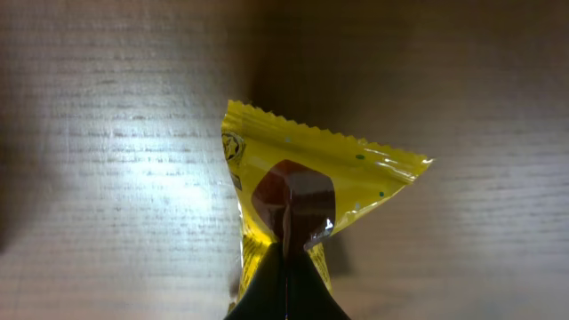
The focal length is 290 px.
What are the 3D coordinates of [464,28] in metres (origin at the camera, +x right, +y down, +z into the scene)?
(0.059, -0.042, 0.092)

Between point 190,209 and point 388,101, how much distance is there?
0.279 feet

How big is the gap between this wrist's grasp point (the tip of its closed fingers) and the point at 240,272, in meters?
0.05

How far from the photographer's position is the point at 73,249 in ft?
0.39

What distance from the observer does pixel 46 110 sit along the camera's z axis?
0.299 feet

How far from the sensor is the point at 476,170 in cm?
11.9

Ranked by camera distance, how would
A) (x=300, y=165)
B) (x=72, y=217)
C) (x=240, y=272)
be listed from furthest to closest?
1. (x=240, y=272)
2. (x=72, y=217)
3. (x=300, y=165)

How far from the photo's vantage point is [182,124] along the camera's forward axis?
0.321 ft

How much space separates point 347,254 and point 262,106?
0.268 feet

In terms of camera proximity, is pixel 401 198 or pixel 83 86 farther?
pixel 401 198

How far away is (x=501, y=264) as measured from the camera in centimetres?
14.9

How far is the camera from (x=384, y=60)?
94mm

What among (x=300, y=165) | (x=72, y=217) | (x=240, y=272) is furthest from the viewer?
(x=240, y=272)

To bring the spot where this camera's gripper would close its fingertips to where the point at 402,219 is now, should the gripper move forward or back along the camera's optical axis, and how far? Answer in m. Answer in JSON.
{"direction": "forward", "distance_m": 0.032}

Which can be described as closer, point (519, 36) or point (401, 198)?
point (519, 36)

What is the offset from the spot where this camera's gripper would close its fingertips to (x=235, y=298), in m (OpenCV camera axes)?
(-0.023, 0.034, 0.047)

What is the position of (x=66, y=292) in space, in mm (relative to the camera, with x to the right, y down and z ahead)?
(-97, 60, 129)

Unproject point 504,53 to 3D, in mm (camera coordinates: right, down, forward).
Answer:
(75, -36, 97)

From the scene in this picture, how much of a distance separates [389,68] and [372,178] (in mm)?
38

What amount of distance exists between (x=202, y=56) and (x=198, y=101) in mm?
14

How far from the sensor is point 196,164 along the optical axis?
105 mm

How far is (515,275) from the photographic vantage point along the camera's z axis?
0.506ft

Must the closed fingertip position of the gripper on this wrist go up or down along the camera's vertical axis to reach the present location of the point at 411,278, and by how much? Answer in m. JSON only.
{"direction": "down", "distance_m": 0.027}

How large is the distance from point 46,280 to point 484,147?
193 mm

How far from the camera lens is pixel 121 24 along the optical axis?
0.08 metres

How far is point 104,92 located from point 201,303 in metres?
0.11
